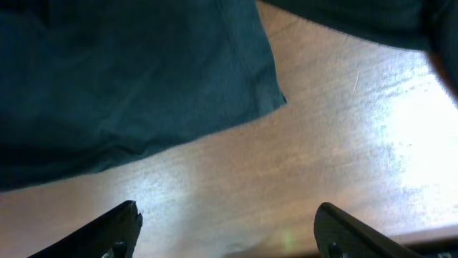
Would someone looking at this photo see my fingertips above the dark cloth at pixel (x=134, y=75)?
no
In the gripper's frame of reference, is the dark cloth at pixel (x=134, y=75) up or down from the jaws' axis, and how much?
up 30mm
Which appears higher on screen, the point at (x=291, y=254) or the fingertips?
the fingertips
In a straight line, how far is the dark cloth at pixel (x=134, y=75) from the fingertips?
150mm
